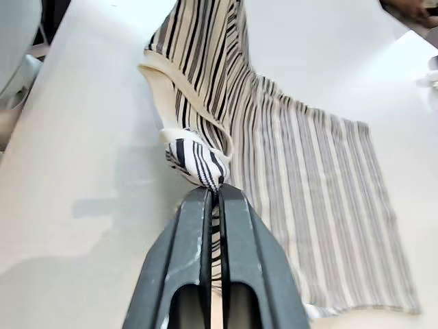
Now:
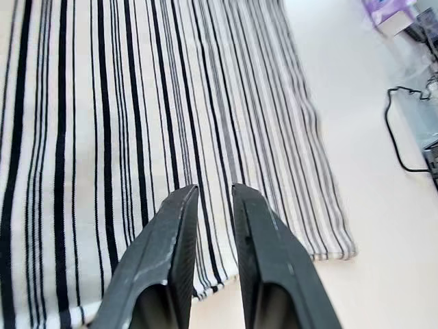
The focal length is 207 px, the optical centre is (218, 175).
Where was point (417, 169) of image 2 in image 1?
out of view
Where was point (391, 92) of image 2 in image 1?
out of view
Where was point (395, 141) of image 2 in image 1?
out of view
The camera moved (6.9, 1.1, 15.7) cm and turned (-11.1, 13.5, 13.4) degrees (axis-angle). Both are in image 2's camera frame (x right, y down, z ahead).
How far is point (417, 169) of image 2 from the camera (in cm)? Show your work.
In image 1: out of view, so can't triangulate
Estimated depth ~ 39.8 cm
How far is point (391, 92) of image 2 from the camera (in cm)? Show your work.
In image 1: out of view, so can't triangulate
Estimated depth ~ 44.5 cm
